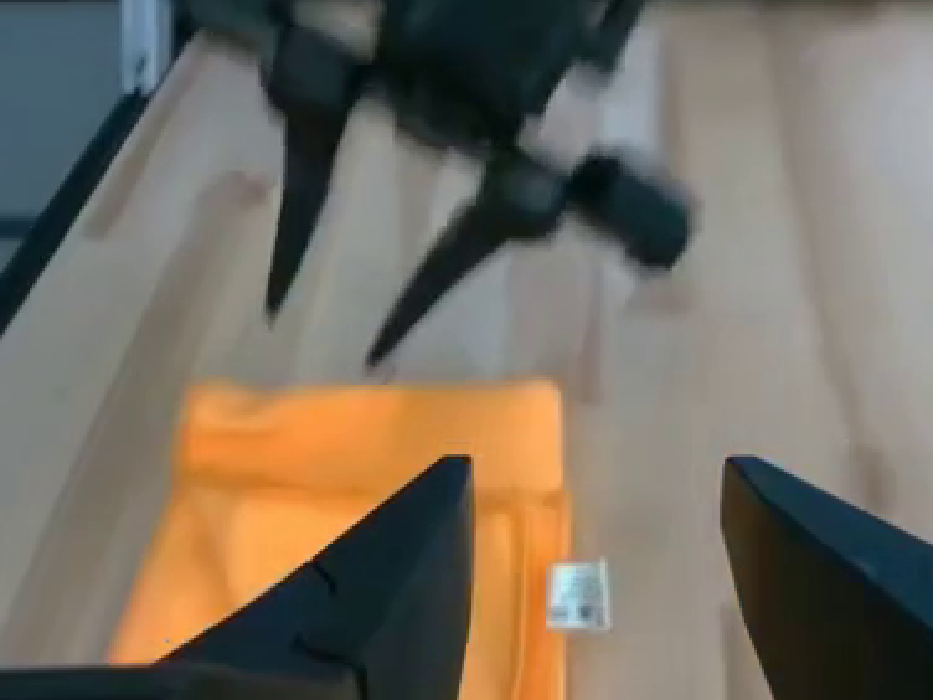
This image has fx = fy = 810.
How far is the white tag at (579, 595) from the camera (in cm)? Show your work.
True size: about 2.1 cm
Opposite edges: (579, 564), (579, 629)
Size in the image = 629 - 564 = 65 px
Distance = focal length * true size / size in the image = 810 * 2.1 / 65 = 26.2 cm
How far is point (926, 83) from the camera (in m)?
0.467
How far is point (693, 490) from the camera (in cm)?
30.8
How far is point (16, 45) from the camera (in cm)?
53.4
